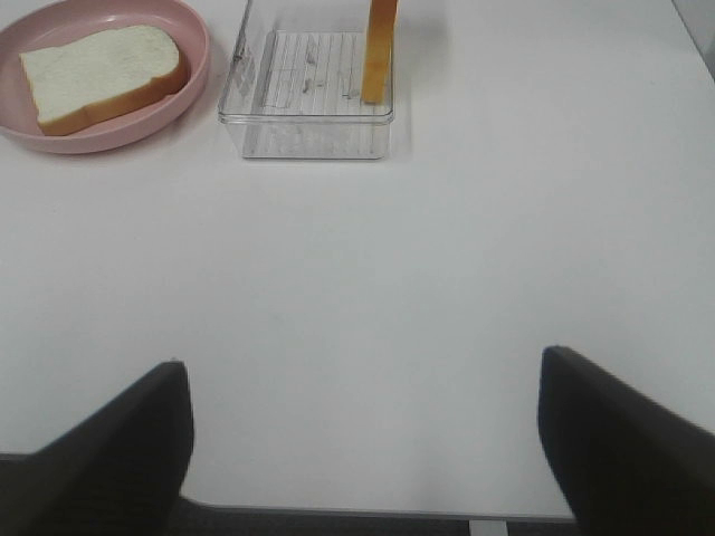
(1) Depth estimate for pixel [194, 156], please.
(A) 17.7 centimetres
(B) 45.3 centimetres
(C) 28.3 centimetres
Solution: (B) 45.3 centimetres
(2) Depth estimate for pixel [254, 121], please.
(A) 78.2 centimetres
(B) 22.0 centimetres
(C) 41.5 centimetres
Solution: (C) 41.5 centimetres
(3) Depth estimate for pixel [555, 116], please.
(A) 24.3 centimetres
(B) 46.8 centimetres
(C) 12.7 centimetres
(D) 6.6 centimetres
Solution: (B) 46.8 centimetres
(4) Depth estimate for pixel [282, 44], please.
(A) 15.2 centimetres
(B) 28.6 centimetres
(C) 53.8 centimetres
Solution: (C) 53.8 centimetres
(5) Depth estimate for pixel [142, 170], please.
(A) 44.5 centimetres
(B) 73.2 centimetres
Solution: (A) 44.5 centimetres
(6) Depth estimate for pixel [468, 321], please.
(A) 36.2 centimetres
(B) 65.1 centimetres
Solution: (A) 36.2 centimetres
